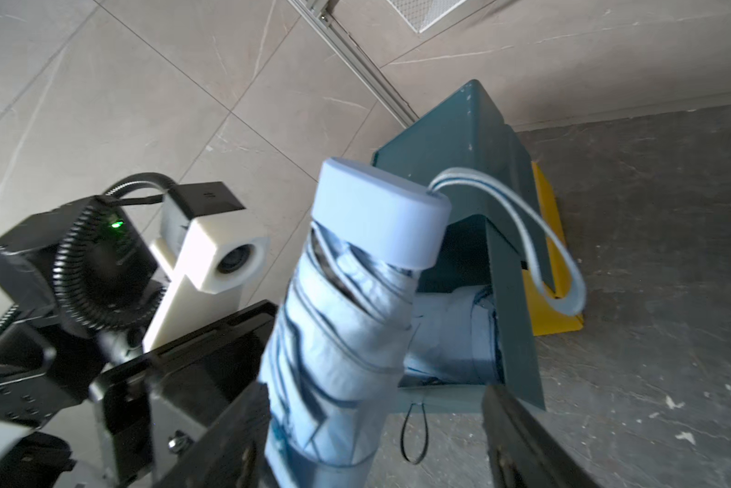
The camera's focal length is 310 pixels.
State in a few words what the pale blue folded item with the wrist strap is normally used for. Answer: Keeping off rain or sun
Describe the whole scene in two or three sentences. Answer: A folded, light blue umbrella with a wrist strap is in the foreground between black gripper fingers, with robot hardware and a small white camera-like unit to the left. Behind it is an open dark green container with another bluish item inside, next to something yellow. The floor is pale tile on one side and dark grey with light marks on the other.
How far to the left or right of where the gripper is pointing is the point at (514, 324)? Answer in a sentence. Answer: Measured left/right from the fingertips, the point at (514, 324) sits 9.3 cm to the right.
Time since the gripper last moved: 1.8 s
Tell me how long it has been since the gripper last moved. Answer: It has been 1.8 s since the gripper last moved.
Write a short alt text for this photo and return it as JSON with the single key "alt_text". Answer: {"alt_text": "A folded pale blue umbrella between black gripper fingers, with a dark green container on a tiled floor behind it."}
